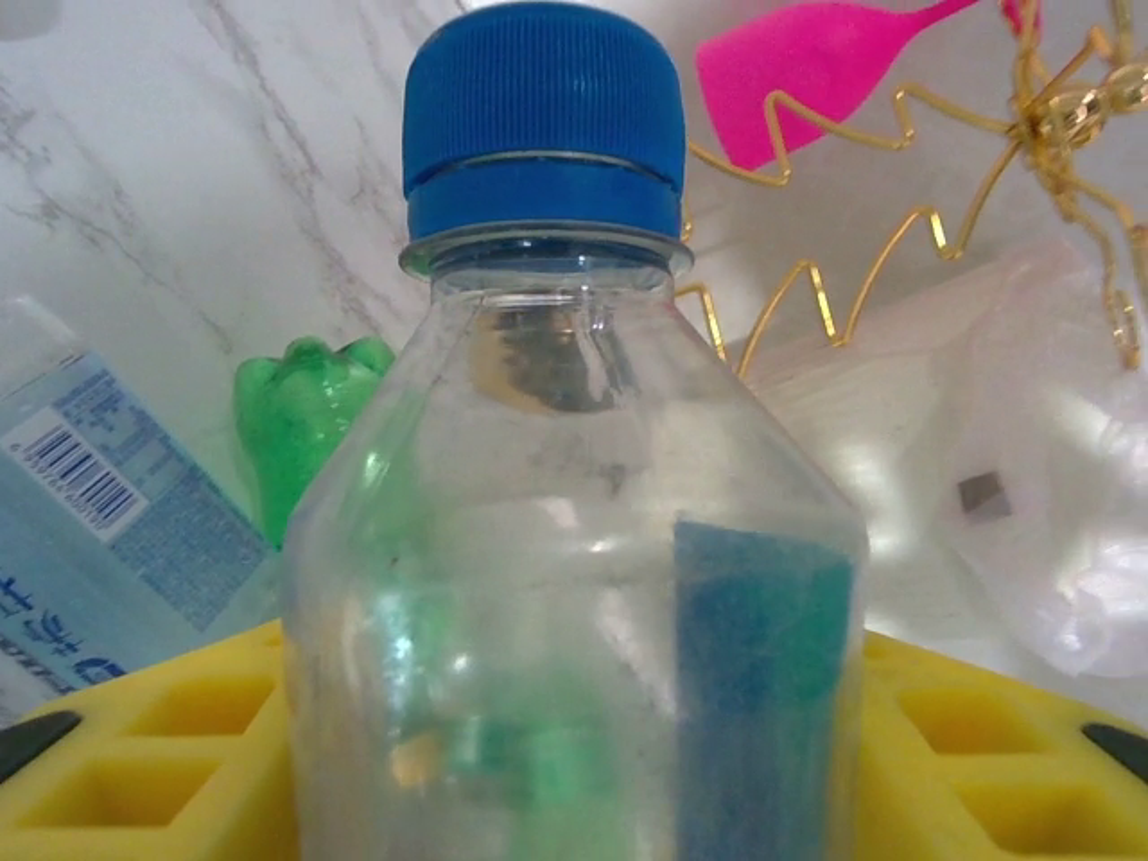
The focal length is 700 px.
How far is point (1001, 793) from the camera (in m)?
0.058
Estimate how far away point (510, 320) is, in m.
0.064
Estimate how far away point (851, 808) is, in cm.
6.1
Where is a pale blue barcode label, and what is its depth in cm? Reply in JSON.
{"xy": [45, 443], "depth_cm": 16.2}
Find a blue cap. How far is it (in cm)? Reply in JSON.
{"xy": [544, 108], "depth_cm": 6.2}
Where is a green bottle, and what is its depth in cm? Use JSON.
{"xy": [300, 399], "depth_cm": 24.3}
